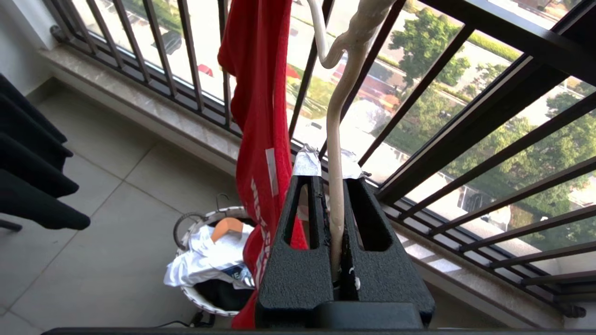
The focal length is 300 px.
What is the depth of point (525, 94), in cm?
52.0
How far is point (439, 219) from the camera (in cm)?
96.2
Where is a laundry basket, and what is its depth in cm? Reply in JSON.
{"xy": [230, 212], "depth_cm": 94.3}
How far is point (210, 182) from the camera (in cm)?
122.5
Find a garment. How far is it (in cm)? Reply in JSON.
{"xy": [212, 259], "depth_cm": 87.5}
